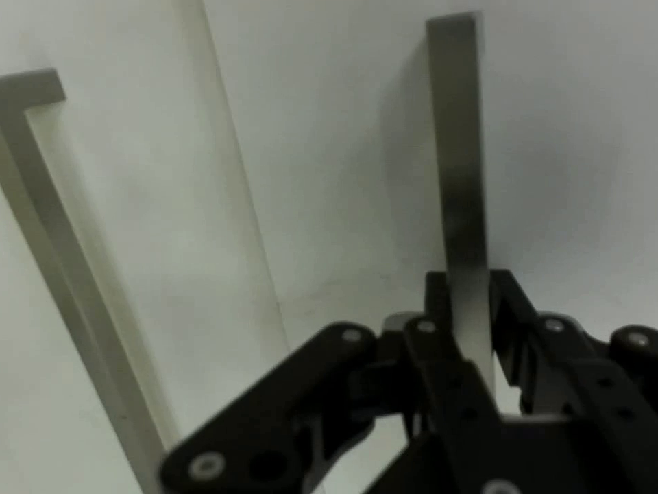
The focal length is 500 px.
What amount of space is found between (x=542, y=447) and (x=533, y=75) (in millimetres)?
105

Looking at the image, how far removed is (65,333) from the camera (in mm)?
278

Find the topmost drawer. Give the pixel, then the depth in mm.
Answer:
(575, 179), 151 mm

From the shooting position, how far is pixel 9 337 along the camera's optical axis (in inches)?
11.82

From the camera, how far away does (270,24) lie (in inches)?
6.25

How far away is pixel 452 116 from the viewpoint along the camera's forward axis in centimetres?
13.6

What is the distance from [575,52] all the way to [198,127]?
0.13m

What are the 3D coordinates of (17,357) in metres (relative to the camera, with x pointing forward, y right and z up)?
(0.306, -0.178, -0.064)

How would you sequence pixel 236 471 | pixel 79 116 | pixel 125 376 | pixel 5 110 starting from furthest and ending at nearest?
pixel 125 376
pixel 79 116
pixel 5 110
pixel 236 471

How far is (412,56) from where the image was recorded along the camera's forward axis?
0.15 m

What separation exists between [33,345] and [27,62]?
0.16 metres

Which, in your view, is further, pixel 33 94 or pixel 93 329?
pixel 93 329

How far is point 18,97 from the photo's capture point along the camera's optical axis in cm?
19.7

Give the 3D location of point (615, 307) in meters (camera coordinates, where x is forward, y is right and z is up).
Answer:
(0.165, 0.098, -0.021)

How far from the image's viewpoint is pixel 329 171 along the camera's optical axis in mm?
173

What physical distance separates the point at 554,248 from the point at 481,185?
4.3cm

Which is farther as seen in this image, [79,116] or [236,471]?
[79,116]

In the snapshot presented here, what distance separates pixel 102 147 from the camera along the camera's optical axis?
0.22m
